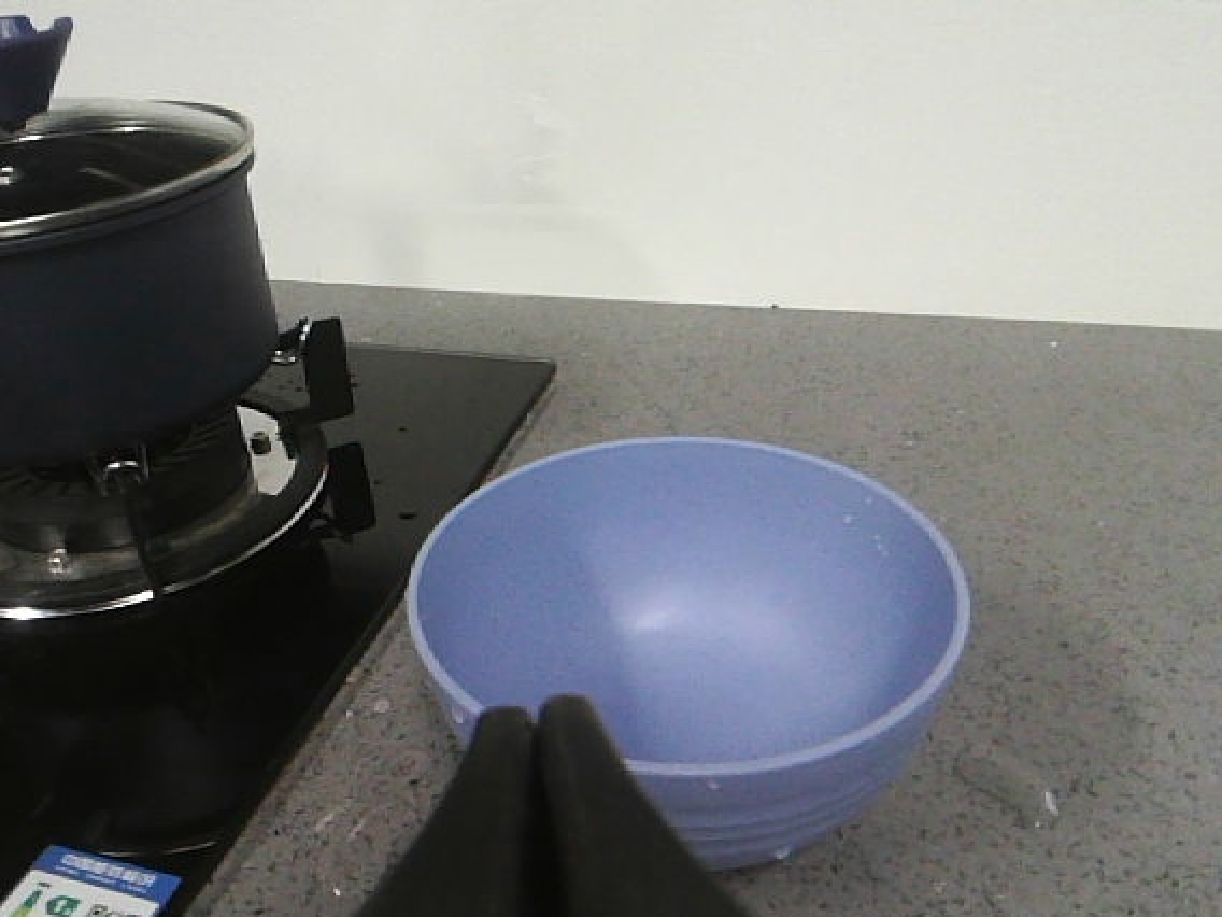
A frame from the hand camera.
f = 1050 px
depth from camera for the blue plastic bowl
348 mm.
